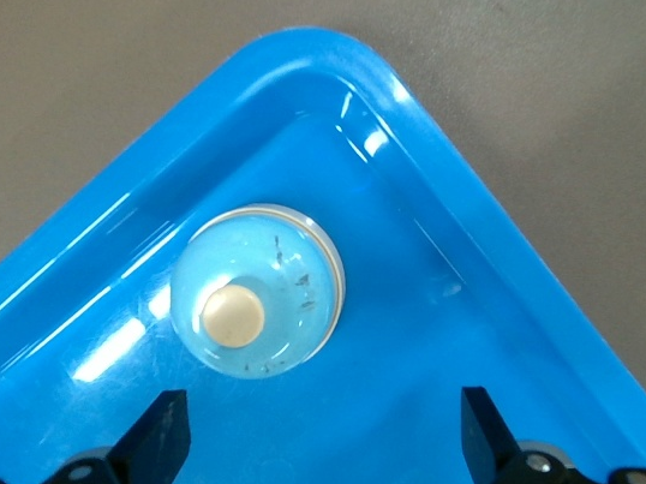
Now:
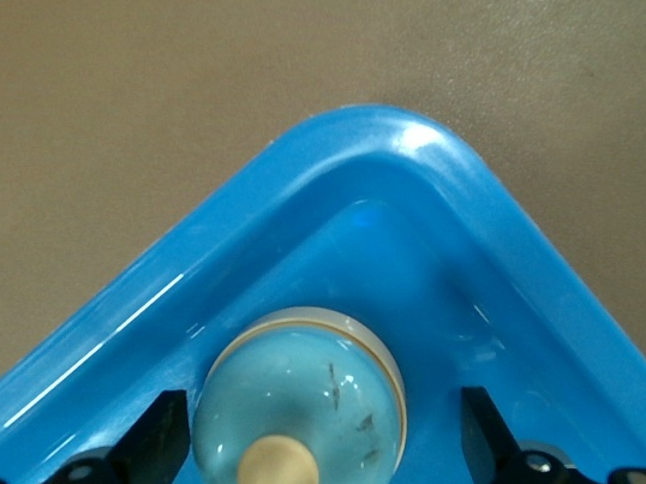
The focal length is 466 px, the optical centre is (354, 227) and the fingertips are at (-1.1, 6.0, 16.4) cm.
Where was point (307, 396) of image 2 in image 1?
[257, 259]
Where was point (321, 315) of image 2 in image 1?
[275, 207]
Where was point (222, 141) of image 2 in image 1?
[192, 63]
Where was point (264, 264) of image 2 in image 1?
[228, 166]
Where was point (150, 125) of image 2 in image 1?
[130, 49]
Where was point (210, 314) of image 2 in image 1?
[184, 207]
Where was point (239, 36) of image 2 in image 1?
out of view
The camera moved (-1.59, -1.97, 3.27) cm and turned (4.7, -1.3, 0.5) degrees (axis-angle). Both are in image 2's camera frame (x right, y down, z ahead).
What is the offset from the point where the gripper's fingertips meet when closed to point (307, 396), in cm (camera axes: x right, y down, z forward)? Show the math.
Match in image 1: (257, 259)
Lens distortion: small
Corrected for the turn = (257, 259) rotated by (-4.7, 1.3, -0.5) degrees = (268, 298)
Shift in y = 298 - 396 = -98 px
Pixels from centre = 298 - 227 = 71 px
Depth = (focal length × move down - pixels from centre × move ahead) / shift = (466 × (-1.97) - 71 × 3.27) / (-98) = (-918.02 - 232.17) / (-98) = -1150.19 / (-98) = 11.7 cm
Right of the camera = (x - centre x) × depth / focal length = (307 - 354) × 11.7 / 466 = -1.2 cm
Down from the camera = (y - centre y) × depth / focal length = (396 - 227) × 11.7 / 466 = 4.2 cm
From the fingertips = (right, down, depth) - fingertips = (-1.2, 4.2, 11.7) - (-1.1, 6.0, 16.4) = (-0.1, -1.8, -4.7) cm
Is that point where the fingertips would close? no
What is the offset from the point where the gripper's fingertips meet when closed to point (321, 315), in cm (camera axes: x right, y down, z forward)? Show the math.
Match in image 1: (275, 207)
Lens distortion: small
Corrected for the turn = (275, 207) rotated by (-4.7, 1.3, -0.5) degrees = (286, 246)
Shift in y = 246 - 315 = -69 px
Pixels from centre = 246 - 227 = 19 px
Depth = (focal length × move down - pixels from centre × move ahead) / shift = (466 × (-1.97) - 19 × 3.27) / (-69) = (-918.02 - 62.13) / (-69) = -980.15 / (-69) = 14.2 cm
Right of the camera = (x - centre x) × depth / focal length = (321 - 354) × 14.2 / 466 = -1.0 cm
Down from the camera = (y - centre y) × depth / focal length = (315 - 227) × 14.2 / 466 = 2.7 cm
From the fingertips = (right, down, depth) - fingertips = (-1.0, 2.7, 14.2) - (-1.1, 6.0, 16.4) = (0.1, -3.3, -2.2) cm
Is that point where the fingertips would close? no
